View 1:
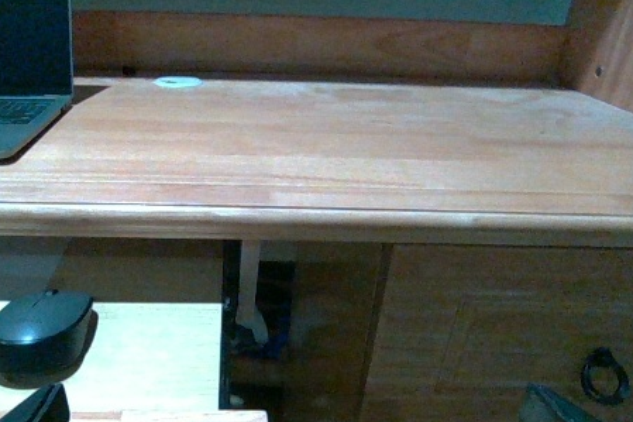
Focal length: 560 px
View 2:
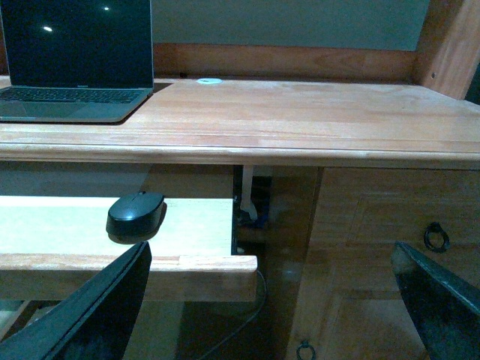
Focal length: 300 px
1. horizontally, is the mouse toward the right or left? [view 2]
left
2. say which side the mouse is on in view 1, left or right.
left
